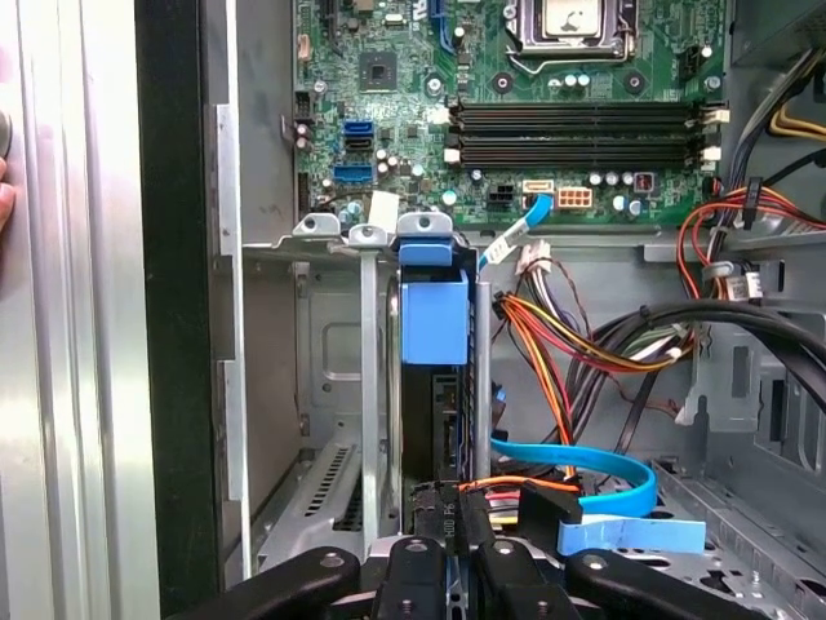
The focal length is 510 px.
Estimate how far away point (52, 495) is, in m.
0.341
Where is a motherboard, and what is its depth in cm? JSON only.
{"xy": [466, 109], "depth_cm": 29.2}
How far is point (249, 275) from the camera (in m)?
0.232
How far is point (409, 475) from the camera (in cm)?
17.3
